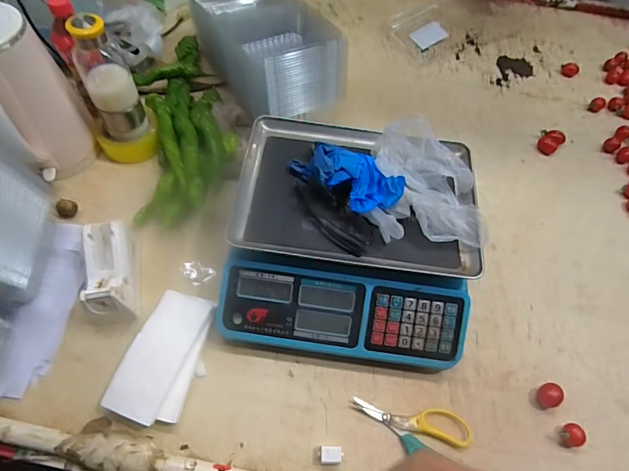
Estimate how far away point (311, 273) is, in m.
0.522
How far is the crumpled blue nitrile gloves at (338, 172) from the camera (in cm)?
53.6
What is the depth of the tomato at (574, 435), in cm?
51.4
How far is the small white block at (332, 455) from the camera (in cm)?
48.9
